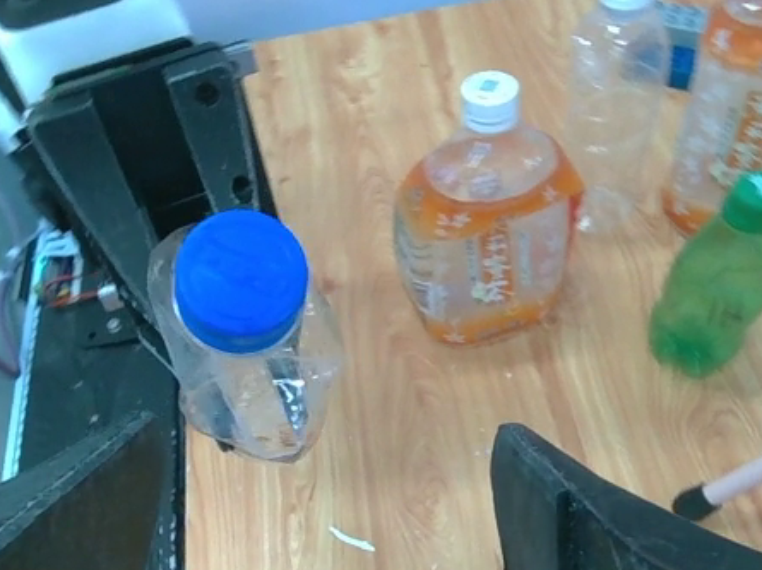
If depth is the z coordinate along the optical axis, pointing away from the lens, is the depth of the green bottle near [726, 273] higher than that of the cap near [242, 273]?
yes
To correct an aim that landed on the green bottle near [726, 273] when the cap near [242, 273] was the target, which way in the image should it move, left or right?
left
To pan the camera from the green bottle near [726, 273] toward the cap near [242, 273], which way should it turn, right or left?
left
